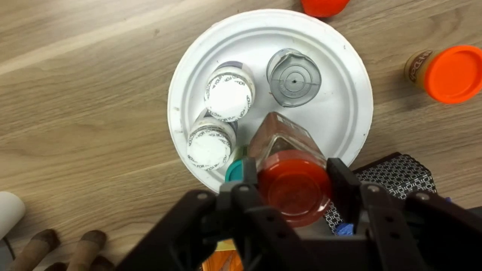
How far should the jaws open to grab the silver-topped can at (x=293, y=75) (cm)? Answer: 4.3
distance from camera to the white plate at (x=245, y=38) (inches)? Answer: 10.9
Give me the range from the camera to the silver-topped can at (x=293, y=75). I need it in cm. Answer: 23.8
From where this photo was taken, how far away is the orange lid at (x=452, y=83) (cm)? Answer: 24.8
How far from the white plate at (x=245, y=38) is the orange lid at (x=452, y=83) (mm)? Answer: 195
